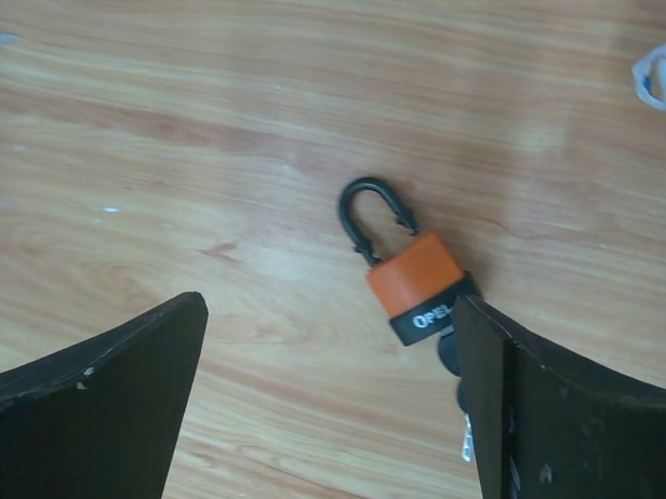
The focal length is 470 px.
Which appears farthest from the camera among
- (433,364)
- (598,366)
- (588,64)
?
(433,364)

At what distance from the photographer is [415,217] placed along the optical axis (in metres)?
0.23

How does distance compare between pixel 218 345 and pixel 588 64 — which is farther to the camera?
pixel 218 345

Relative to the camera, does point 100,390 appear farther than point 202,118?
No

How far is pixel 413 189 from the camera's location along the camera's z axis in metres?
0.23

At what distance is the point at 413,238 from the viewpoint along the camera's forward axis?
0.780 feet

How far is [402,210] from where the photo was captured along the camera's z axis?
0.751 ft

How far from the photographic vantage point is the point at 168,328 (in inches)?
4.76

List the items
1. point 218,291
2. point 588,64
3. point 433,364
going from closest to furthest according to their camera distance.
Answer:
point 588,64
point 433,364
point 218,291

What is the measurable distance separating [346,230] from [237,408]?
13.9cm

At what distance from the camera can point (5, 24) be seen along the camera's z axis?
0.27 metres

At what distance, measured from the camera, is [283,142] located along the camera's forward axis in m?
0.24

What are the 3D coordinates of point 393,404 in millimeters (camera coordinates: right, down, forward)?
(34, 88, 264)

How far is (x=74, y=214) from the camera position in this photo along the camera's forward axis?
0.29 meters

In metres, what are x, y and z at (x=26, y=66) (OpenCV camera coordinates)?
(-0.179, -0.107, 0.271)

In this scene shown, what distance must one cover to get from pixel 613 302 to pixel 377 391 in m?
0.13

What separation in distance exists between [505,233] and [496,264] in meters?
0.02

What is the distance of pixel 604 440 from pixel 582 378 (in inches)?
0.75

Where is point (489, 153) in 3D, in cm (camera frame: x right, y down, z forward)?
(7.5, -4.6, 21.9)

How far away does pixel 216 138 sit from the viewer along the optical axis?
0.828ft

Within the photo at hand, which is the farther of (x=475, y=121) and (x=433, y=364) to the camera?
(x=433, y=364)

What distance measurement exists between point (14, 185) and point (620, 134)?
0.34m

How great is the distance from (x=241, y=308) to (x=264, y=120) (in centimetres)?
10.8
